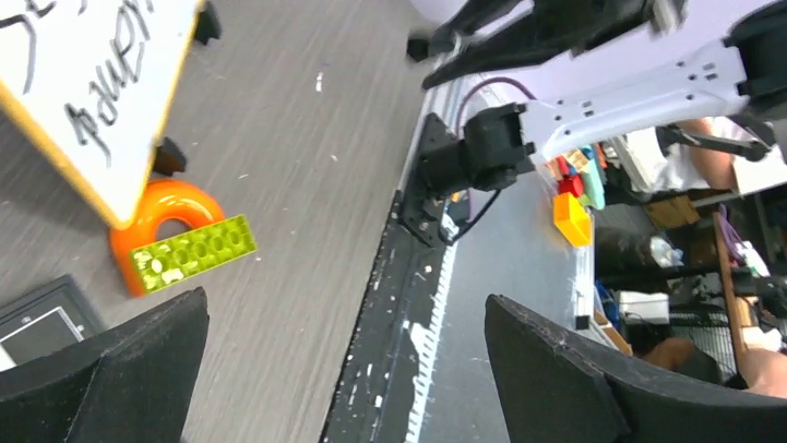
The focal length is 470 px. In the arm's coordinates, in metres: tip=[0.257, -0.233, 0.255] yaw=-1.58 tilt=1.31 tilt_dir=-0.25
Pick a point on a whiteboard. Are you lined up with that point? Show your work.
Whiteboard: pixel (71, 45)
Where the gripper would land, going straight down: (108, 360)
Offset right in the picture ≈ -0.076 m
Offset up in the picture ≈ 0.135 m
Picture right, in the arm's axes = (cos(yaw), sin(yaw)) = (cos(-1.58), sin(-1.58)) = (-0.009, -1.000)
Picture up, in the arm's axes = (-sin(yaw), cos(yaw)) = (1.000, -0.009)
Move = offset right × picture right + offset up × picture up = -0.076 × (-0.009, -1.000) + 0.135 × (1.000, -0.009) = (0.136, 0.075) m
New position = tip + move = (0.257, -0.233) + (0.136, 0.075) = (0.393, -0.158) m
Length of the move = √(0.136² + 0.075²) = 0.155 m
Lined up (within 0.02 m)? 0.155 ≥ 0.02, so no
